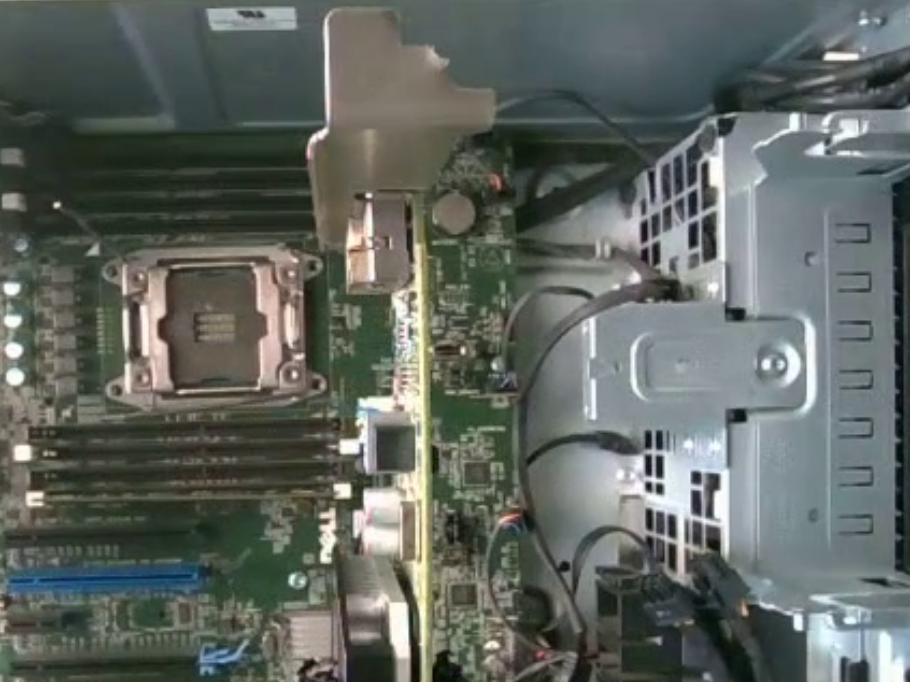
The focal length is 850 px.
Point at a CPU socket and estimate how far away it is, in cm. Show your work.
Pixel: (209, 310)
Edge pixels: (124, 329), (305, 325)
Size in the image = sqrt((305 - 124)^2 + (329 - 325)^2) = 181 px
Real size: about 8.4 cm
Distance from the camera = focal length * real size / size in the image = 850 * 8.4 / 181 = 39.4 cm
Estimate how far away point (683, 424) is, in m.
0.329
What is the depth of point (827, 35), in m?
0.309
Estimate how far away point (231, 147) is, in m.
0.394
